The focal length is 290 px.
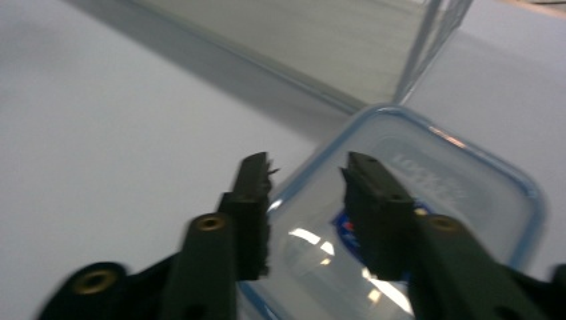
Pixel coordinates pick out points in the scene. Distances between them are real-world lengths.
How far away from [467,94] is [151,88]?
26.0cm

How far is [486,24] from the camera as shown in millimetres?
279

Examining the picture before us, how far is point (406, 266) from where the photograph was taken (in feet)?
0.24

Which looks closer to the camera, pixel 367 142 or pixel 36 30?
pixel 367 142

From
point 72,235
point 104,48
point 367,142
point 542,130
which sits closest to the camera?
point 367,142

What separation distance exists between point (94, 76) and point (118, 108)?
0.05 m

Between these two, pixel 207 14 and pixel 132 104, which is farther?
pixel 207 14

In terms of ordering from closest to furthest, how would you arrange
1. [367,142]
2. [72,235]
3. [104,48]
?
[367,142], [72,235], [104,48]

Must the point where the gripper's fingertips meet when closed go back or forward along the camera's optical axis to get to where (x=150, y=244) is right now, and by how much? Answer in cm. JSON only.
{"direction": "forward", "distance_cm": 5.9}

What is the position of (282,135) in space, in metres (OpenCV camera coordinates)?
(0.000, -0.018, 0.213)

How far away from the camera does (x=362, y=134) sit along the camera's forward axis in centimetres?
14.6

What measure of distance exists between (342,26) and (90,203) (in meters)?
0.24

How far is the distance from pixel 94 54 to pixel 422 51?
285 mm

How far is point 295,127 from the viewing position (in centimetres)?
21.6

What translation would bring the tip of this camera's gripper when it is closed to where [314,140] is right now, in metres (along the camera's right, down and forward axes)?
(0.014, -0.020, 0.097)

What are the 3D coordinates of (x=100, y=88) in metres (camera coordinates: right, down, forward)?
(-0.156, -0.061, 0.248)

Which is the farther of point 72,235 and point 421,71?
point 421,71

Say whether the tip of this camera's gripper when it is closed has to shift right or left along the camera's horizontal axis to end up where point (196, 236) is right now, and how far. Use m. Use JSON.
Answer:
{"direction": "left", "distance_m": 0.028}

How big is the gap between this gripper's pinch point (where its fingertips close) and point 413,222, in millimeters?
47

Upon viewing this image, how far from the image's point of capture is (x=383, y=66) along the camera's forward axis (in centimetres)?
22.7

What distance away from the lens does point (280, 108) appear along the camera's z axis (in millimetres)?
227

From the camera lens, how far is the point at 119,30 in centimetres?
29.5

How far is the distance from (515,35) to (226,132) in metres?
0.28

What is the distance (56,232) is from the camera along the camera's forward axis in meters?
0.18

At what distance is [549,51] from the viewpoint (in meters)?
0.26

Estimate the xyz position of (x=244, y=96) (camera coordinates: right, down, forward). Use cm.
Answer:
(-3.0, -5.1, 23.6)

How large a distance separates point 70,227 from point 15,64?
0.648 ft
